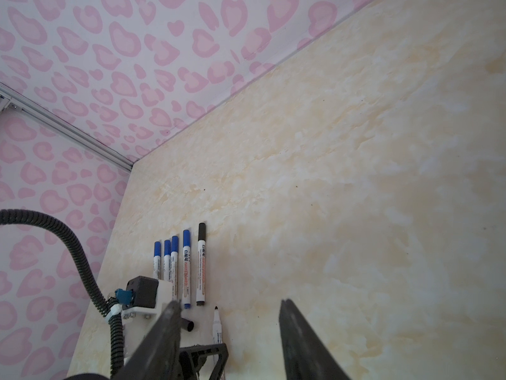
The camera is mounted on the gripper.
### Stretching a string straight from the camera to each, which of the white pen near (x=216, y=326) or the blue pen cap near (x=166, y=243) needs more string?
the blue pen cap

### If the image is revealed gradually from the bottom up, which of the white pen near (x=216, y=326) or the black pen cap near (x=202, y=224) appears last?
the black pen cap

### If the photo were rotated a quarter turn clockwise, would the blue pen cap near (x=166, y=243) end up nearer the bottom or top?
top

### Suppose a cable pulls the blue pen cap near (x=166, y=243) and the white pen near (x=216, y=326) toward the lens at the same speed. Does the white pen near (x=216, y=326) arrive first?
yes

